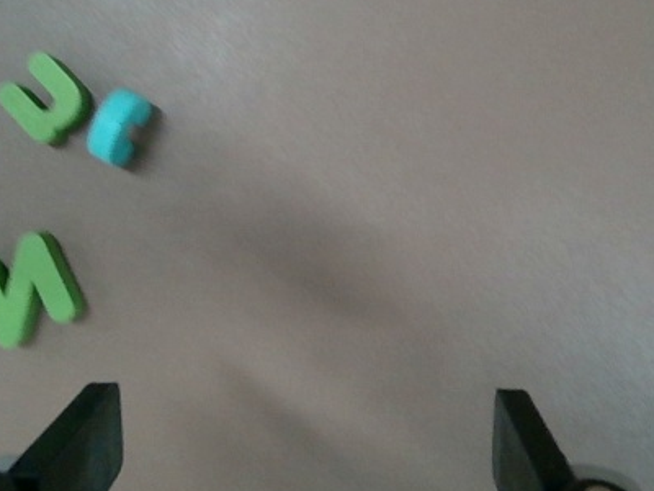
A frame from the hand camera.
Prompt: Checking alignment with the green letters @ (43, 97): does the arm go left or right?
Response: The answer is left.

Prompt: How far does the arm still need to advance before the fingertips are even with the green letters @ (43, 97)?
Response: About 60mm.

